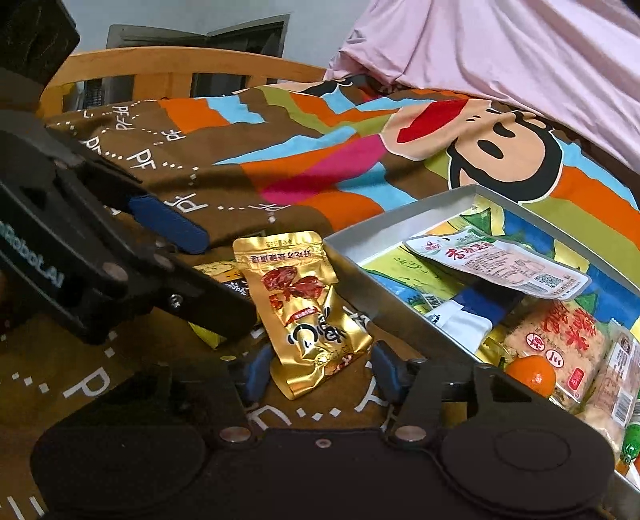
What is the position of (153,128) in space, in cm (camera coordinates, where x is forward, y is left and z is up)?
(29.2, 20.9, 18.2)

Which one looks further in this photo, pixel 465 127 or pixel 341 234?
pixel 465 127

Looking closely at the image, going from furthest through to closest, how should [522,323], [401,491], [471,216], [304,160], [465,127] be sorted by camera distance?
[465,127], [471,216], [304,160], [522,323], [401,491]

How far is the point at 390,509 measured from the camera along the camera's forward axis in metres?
0.037

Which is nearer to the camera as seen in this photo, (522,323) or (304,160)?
(522,323)

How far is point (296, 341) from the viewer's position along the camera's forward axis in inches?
5.97

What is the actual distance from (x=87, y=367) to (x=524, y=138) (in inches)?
23.22

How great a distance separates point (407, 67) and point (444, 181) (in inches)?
20.50

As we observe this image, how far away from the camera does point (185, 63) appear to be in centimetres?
42.0

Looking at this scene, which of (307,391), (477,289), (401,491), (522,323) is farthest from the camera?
(477,289)

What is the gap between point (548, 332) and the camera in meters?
0.162

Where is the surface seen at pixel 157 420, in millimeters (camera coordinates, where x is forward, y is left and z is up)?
(54, 38, -33)

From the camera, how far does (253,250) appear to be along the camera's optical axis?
0.603 ft

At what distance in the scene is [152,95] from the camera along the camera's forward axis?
42.0 cm

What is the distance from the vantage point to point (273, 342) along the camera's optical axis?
0.483ft

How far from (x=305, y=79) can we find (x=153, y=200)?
68.5 cm

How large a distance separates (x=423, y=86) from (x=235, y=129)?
0.525 metres

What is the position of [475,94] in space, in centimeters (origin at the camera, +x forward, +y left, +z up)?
(48.7, -32.2, 38.6)

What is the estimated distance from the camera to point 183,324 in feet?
0.465

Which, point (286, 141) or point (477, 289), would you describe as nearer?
point (477, 289)

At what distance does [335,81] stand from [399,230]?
596 millimetres

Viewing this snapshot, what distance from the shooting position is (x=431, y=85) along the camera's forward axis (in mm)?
580

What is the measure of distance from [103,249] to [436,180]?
375 mm
